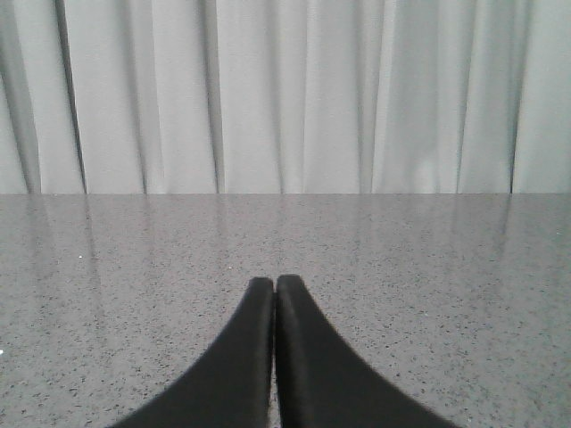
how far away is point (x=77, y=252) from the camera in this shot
Around 55 centimeters.
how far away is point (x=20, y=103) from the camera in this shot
Around 81 centimeters.
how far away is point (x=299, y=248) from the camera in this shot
Around 55 centimeters.
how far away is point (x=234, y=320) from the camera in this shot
Around 9 centimeters.
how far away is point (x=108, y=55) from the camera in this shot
Around 74 centimeters.
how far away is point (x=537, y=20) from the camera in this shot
Around 70 centimeters.
